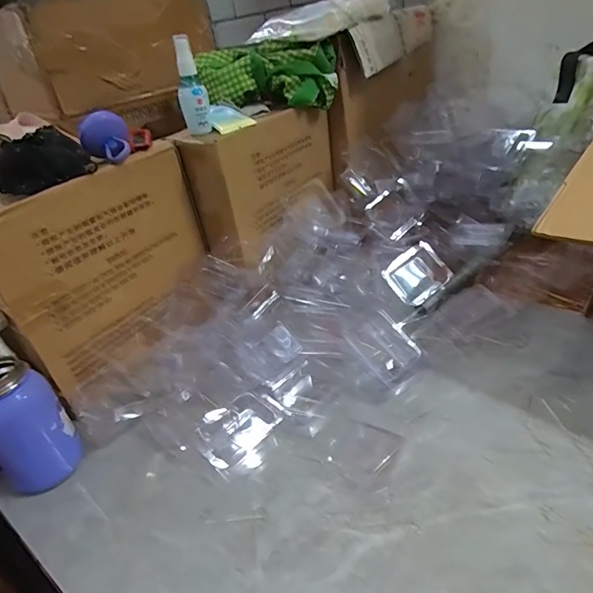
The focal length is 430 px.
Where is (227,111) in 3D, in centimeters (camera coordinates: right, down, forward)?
(-10.5, -27.9, 65.4)

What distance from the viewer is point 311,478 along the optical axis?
436mm

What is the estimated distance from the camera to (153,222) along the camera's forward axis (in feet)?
1.947

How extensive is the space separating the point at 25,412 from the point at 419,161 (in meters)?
0.742

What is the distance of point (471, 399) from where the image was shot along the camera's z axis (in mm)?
492

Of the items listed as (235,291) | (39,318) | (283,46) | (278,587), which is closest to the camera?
(278,587)

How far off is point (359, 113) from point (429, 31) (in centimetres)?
27.2

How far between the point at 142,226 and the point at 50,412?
0.256 m

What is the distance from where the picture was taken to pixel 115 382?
1.831 ft

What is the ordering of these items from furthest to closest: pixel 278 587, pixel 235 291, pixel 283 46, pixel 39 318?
pixel 283 46, pixel 235 291, pixel 39 318, pixel 278 587

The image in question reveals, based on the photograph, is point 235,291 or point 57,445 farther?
point 235,291

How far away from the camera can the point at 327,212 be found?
707 mm

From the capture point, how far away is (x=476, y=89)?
929 mm

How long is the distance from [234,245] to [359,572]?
44.0cm

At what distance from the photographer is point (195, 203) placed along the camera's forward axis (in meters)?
0.639

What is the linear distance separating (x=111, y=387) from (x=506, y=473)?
0.461m

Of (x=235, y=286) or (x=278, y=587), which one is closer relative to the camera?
(x=278, y=587)

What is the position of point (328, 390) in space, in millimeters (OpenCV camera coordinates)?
(39, 114, 526)

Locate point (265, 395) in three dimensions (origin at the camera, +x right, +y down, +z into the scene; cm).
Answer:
(-3.7, 12.2, 53.3)

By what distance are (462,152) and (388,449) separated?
0.606m

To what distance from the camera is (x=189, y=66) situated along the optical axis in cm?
59.8

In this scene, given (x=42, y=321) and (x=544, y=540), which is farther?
(x=42, y=321)

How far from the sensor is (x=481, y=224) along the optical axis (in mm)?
729
